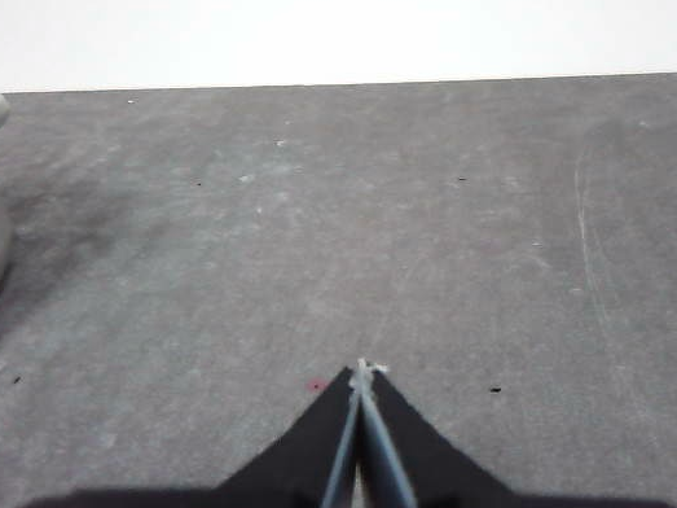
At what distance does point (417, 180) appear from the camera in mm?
492

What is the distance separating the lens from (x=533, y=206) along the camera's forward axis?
44.1 cm

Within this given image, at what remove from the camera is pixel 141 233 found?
443 mm

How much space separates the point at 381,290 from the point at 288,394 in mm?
99

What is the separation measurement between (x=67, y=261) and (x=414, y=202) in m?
0.256

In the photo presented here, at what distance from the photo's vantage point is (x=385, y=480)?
9.4 centimetres

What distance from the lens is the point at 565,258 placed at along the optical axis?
14.93 inches

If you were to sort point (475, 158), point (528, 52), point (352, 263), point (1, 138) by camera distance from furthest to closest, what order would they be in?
point (528, 52)
point (1, 138)
point (475, 158)
point (352, 263)

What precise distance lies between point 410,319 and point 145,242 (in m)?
0.209

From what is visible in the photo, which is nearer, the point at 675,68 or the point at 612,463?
the point at 612,463

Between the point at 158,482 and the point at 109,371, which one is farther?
the point at 109,371

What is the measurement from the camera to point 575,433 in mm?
259

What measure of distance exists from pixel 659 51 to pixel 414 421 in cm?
72.3

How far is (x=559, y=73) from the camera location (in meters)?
0.693

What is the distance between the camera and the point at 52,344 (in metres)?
0.339

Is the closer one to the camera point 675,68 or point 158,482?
point 158,482

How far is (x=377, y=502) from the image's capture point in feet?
0.338

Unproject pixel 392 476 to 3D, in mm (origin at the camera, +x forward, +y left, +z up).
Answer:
(87, -8, -33)

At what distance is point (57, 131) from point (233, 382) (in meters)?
0.466

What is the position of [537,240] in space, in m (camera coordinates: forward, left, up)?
(0.401, -0.139, 0.010)

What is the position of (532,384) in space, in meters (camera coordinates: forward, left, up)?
(0.286, -0.097, -0.065)

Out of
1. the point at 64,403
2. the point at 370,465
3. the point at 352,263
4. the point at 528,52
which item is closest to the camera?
the point at 370,465

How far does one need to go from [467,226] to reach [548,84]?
36.0cm
